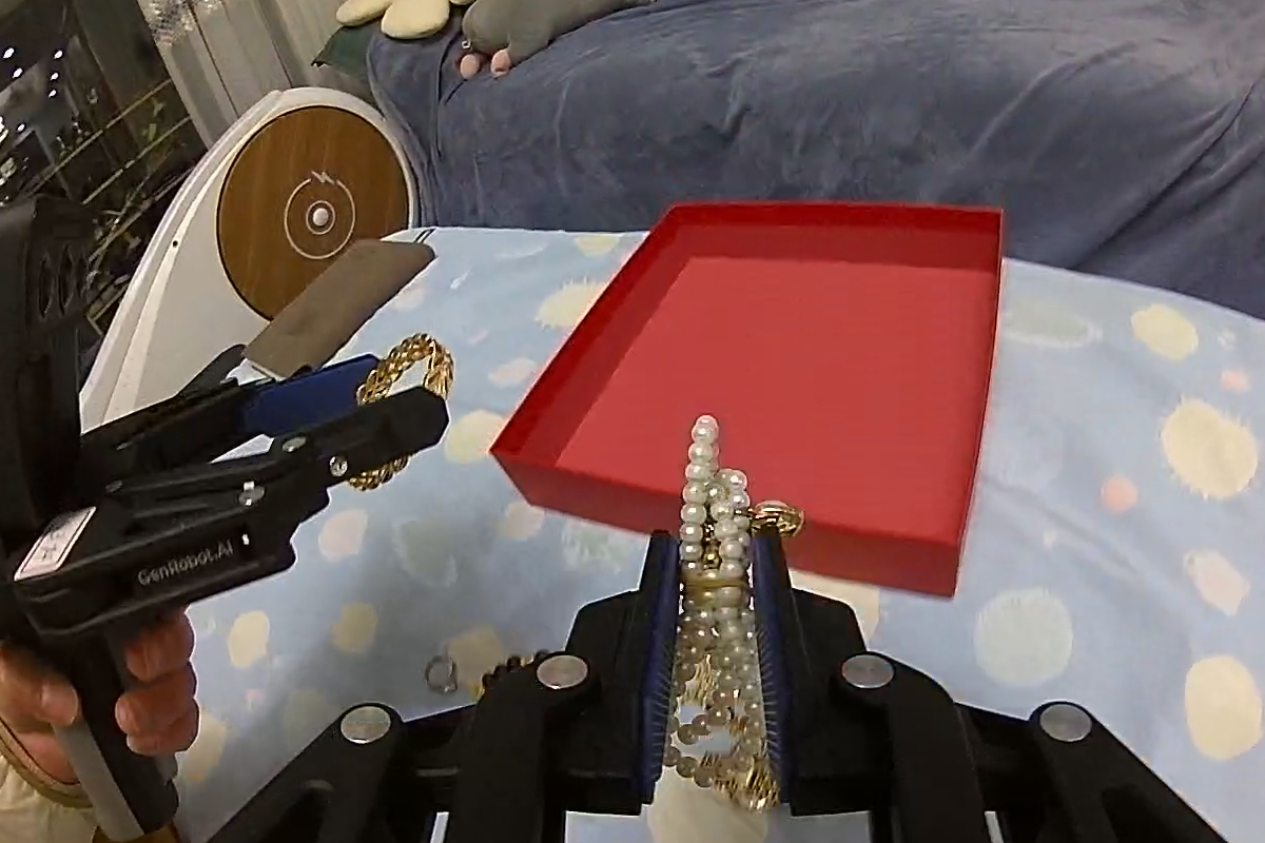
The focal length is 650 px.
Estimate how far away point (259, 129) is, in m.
0.926
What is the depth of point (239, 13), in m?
1.057
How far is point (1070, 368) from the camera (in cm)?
33.4
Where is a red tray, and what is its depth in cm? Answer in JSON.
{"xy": [832, 334], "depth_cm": 40.2}
